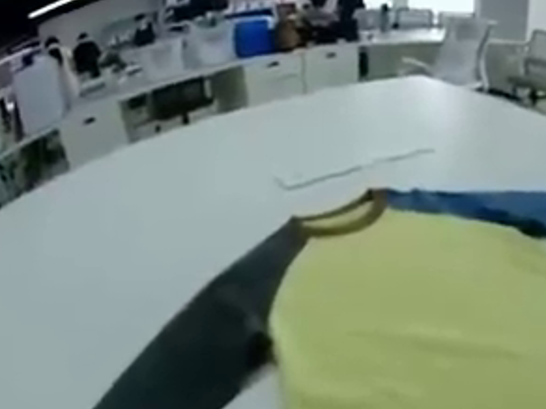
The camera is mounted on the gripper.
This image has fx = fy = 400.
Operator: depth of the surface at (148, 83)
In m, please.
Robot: 2.324
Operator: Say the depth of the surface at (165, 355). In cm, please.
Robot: 37.1
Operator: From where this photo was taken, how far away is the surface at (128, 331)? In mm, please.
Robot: 418
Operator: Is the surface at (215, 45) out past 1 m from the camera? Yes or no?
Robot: Yes.
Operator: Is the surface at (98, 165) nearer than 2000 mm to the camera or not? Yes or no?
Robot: Yes.
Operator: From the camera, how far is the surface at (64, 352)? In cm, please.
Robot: 41.3
